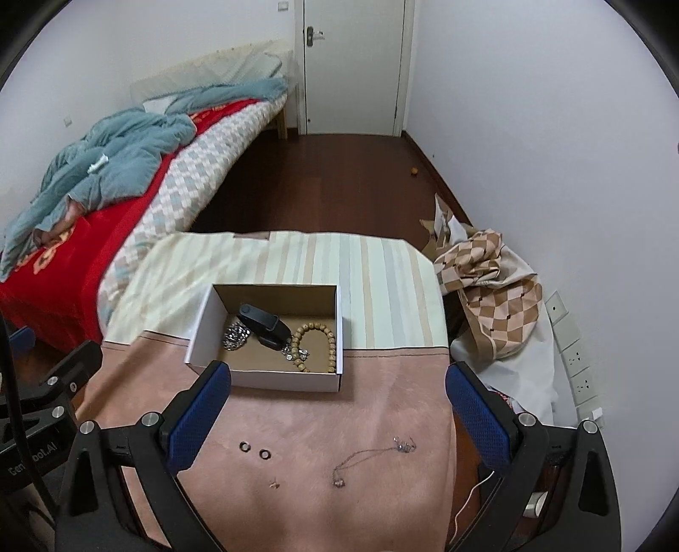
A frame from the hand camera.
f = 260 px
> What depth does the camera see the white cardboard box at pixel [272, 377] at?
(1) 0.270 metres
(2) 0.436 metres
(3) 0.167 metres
1
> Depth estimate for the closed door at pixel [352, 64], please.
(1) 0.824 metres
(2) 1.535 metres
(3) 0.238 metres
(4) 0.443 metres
2
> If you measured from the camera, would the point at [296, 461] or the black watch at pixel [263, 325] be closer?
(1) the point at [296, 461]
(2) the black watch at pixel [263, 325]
1
